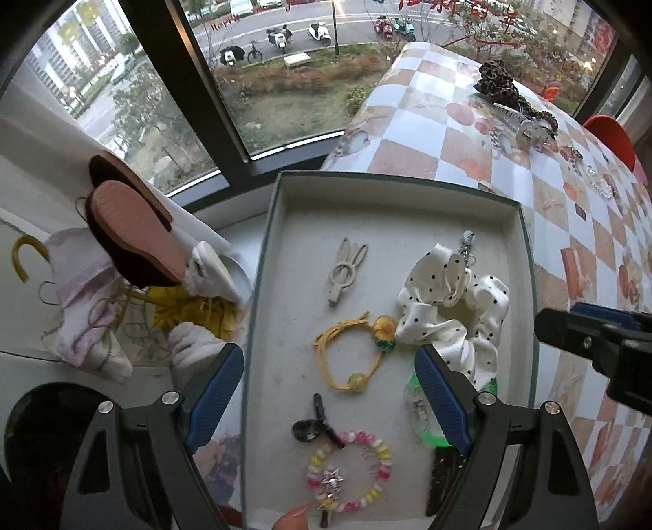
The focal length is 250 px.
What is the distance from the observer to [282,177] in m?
0.18

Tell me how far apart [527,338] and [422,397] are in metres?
0.10

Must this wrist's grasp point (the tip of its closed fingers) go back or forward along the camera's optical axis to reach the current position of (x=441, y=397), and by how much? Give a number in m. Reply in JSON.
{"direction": "back", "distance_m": 0.047}

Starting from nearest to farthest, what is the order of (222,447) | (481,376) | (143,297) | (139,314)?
(481,376)
(222,447)
(143,297)
(139,314)

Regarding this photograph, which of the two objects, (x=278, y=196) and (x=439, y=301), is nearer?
(x=439, y=301)

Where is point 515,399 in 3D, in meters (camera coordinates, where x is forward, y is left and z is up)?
(0.147, -0.153, -0.099)

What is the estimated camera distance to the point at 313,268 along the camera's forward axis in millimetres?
195

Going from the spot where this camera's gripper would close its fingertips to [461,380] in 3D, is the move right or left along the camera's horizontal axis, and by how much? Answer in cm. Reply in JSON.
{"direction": "right", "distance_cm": 5.2}

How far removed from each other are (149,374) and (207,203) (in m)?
0.58

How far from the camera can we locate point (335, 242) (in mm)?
200

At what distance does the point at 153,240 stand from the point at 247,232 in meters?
0.56

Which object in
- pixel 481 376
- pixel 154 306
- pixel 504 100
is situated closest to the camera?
pixel 481 376

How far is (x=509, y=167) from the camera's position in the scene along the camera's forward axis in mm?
221

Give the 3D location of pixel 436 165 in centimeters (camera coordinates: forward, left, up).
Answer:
(22.0, -10.9, 11.5)

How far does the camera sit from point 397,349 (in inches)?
6.87

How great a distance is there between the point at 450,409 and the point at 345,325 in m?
0.11

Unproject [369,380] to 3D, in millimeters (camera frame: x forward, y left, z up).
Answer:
(170, -29, -73)

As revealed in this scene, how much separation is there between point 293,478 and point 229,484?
0.07 m

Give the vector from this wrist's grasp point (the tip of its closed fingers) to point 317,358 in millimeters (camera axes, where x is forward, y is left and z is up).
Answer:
(46, 8, -23)

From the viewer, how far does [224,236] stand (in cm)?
87.1

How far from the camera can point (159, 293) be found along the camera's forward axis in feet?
2.25

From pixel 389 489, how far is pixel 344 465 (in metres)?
0.05

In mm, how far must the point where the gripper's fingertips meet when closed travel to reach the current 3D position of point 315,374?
56

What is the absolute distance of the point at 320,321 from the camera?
18.4 centimetres

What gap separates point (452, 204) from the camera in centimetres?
19.0

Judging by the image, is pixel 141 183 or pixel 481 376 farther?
pixel 141 183
